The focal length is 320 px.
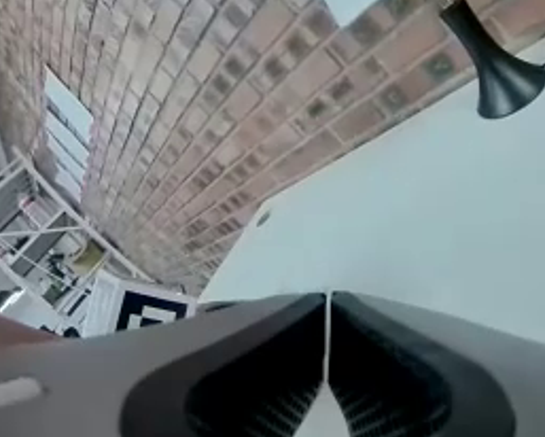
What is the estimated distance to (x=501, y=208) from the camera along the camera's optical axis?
22.9 centimetres

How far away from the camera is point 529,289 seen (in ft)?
0.567

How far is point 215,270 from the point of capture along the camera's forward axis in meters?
1.583

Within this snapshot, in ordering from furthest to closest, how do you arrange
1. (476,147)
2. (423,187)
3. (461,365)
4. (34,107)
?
(34,107), (423,187), (476,147), (461,365)

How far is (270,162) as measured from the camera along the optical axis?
30.77 inches

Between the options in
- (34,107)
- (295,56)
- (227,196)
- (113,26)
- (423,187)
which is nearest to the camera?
(423,187)

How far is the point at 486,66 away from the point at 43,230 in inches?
101.92

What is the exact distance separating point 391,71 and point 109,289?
18.78 inches

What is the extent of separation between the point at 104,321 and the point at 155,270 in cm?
212.2

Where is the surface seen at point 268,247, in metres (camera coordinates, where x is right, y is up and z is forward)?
(-0.008, -0.055, 0.632)

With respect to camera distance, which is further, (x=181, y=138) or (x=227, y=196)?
(x=227, y=196)

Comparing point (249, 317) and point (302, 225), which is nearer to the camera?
point (249, 317)

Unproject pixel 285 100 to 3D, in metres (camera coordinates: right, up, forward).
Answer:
(0.022, 0.234, 0.612)

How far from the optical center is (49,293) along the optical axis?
7.093 feet

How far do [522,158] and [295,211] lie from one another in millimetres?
456

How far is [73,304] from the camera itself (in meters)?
2.215

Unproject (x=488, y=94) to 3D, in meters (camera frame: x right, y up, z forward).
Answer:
(0.249, 0.135, 0.297)

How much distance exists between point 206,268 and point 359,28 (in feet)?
4.571

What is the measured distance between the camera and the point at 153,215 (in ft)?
4.769

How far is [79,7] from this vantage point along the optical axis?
71.1cm

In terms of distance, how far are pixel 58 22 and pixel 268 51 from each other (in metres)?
0.777

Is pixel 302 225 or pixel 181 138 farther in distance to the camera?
pixel 181 138

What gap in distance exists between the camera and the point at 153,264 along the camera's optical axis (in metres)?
2.122
